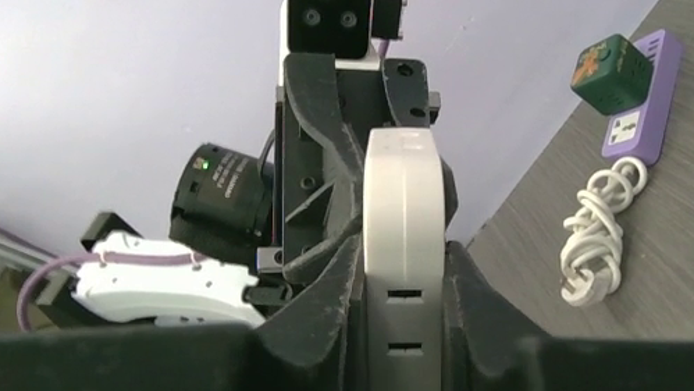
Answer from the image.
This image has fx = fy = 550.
What depth does the camera see the green cube at? Answer in a sentence.
Along the camera's viewing axis, the green cube is 53.2 centimetres out.

Tell me the width of the green cube in the real world. Answer in a sentence.
The green cube is roughly 7.8 centimetres across.

